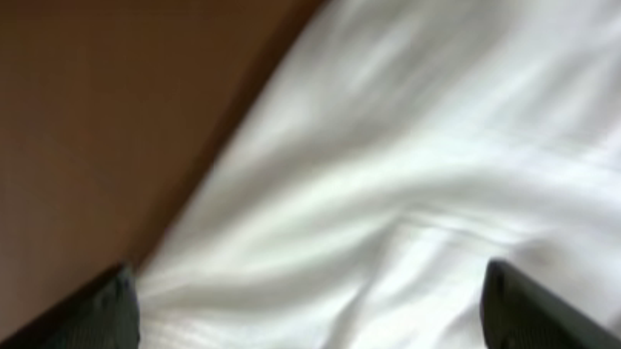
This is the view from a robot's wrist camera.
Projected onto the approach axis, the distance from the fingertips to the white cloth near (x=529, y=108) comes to 8.0 centimetres.
